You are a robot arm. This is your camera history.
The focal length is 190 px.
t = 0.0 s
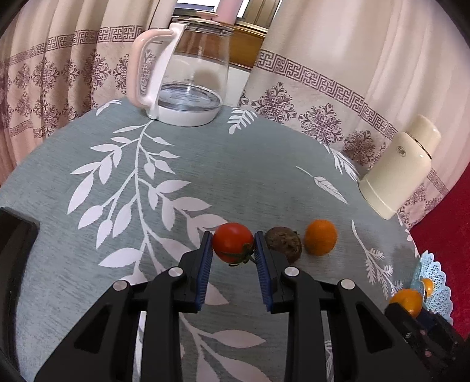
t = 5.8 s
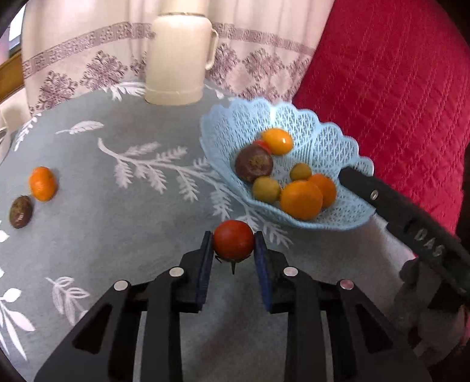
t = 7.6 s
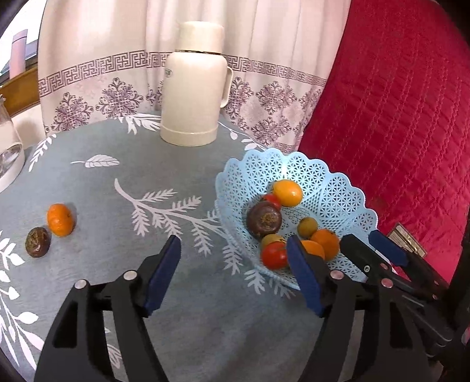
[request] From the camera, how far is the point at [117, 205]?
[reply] 0.20m.
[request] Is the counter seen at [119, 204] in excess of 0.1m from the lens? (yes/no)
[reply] Yes.
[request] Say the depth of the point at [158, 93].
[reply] 0.48m.
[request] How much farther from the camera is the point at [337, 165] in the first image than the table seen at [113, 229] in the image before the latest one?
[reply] 0.26m.
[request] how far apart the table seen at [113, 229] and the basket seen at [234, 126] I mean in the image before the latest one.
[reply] 0.19m.
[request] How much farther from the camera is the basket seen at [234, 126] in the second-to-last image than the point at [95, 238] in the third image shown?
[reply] 0.07m.
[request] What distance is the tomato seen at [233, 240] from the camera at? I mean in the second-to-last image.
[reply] 0.10m.
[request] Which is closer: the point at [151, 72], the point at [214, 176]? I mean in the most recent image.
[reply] The point at [214, 176].
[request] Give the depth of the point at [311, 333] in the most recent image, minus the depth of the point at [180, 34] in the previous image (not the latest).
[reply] -0.09m.
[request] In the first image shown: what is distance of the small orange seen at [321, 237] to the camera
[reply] 0.17m.
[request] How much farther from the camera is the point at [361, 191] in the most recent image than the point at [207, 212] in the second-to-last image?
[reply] 0.06m.
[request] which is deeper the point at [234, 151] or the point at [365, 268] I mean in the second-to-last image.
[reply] The point at [234, 151].
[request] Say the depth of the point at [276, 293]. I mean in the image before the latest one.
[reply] 0.07m.
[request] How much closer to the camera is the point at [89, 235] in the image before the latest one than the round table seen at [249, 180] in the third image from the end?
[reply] 0.11m.
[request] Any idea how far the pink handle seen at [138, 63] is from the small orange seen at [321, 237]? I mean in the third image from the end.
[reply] 0.31m.
